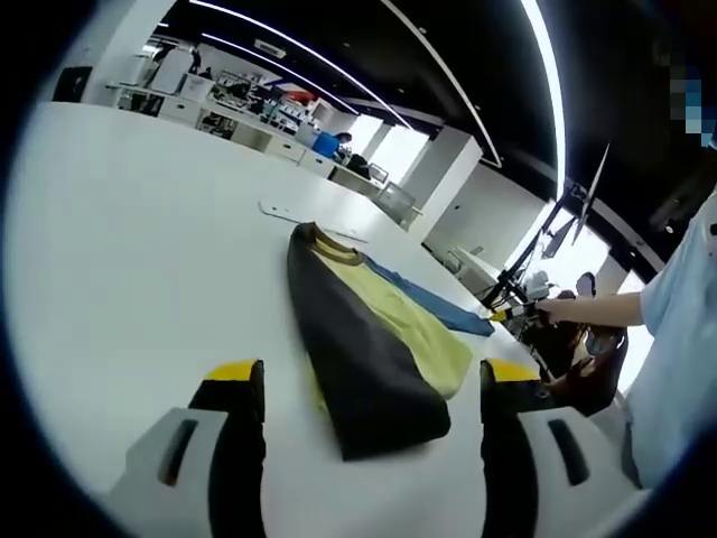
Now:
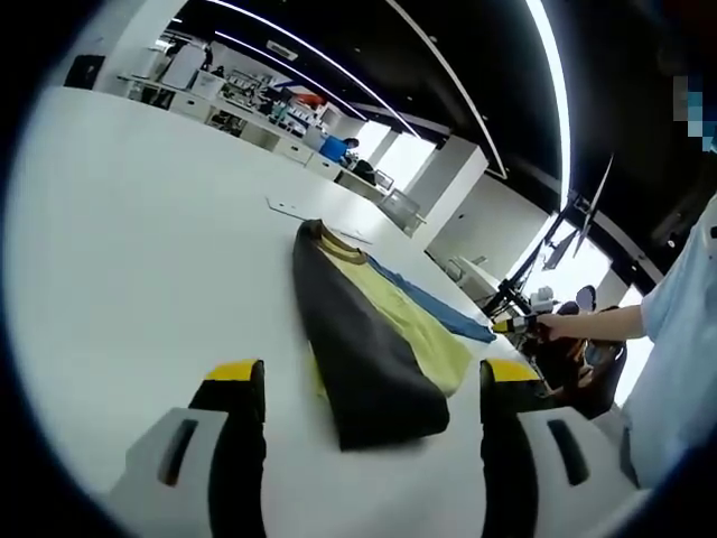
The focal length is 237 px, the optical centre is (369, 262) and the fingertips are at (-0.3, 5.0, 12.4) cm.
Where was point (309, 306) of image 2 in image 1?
[305, 311]
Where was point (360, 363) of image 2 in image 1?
[357, 370]
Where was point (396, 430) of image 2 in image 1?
[396, 438]
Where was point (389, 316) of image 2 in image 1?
[387, 319]
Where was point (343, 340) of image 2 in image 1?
[339, 345]
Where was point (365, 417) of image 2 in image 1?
[363, 423]
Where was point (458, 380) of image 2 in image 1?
[459, 381]
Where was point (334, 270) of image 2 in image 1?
[329, 275]
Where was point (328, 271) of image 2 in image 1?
[324, 276]
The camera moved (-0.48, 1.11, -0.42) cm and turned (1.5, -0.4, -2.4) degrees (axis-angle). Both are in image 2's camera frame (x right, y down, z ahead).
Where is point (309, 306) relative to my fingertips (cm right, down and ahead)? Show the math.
Same point in image 1: (305, 311)
Lens distortion: small
Corrected for the turn = (305, 311) rotated by (-1.5, 0.4, 2.4) degrees = (304, 315)
Disparity in y = 315 - 306 = 9 px, too small to triangulate
Depth: about 23.3 cm
Right of the camera: about -6.1 cm
Down from the camera: about 4.5 cm
Offset = (right, down, depth) - fingertips = (-6.1, 4.5, 23.3) - (-0.3, 5.0, 12.4) = (-5.8, -0.5, 10.9) cm
Between the fingers? no
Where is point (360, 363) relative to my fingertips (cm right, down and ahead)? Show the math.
Same point in image 1: (357, 370)
Lens distortion: too large to triangulate
Depth: about 18.2 cm
Right of the camera: about -0.8 cm
Down from the camera: about 8.3 cm
Offset = (right, down, depth) - fingertips = (-0.8, 8.3, 18.2) - (-0.3, 5.0, 12.4) = (-0.5, 3.3, 5.8) cm
Between the fingers? no
